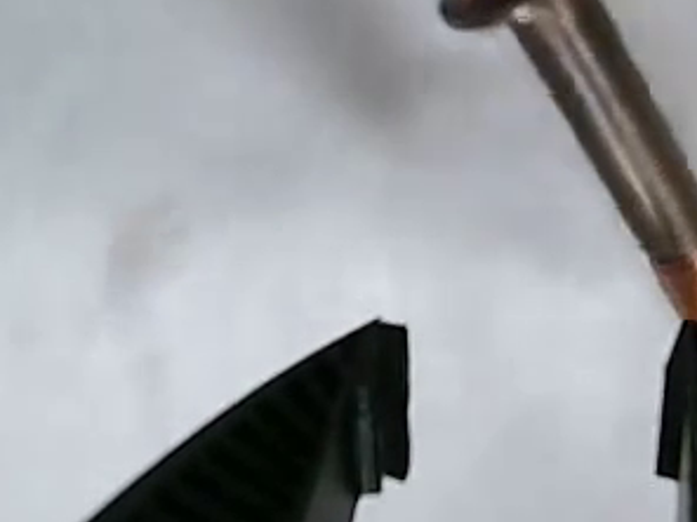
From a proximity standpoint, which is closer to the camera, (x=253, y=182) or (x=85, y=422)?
(x=253, y=182)

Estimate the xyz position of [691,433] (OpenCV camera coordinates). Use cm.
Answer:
(3.5, 1.8, 10.7)

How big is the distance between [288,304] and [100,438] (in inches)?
1.78

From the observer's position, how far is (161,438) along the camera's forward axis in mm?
175

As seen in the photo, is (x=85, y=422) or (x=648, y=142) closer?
(x=648, y=142)

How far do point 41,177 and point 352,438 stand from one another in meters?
0.062

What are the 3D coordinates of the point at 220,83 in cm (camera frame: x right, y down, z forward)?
(-1.6, -2.3, 13.6)

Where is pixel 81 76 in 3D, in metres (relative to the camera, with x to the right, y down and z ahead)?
(-0.034, -0.024, 0.140)

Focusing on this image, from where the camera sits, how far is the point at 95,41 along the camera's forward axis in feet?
0.449

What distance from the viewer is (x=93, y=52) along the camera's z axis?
13.8 cm

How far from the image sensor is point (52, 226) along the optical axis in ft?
0.510

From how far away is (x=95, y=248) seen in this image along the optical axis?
156 millimetres

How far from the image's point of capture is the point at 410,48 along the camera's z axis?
0.416 ft

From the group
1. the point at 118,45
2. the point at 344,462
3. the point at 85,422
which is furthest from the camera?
the point at 85,422

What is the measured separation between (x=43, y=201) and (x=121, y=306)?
1.9 cm

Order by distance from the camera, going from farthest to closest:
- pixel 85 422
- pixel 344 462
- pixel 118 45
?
pixel 85 422
pixel 118 45
pixel 344 462

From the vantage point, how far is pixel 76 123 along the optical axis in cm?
14.5

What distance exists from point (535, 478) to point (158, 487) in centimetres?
7.5

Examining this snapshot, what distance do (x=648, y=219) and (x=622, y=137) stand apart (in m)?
0.012

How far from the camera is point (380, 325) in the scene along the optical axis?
0.128 meters

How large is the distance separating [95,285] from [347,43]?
0.186 feet

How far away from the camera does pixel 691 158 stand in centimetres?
12.6
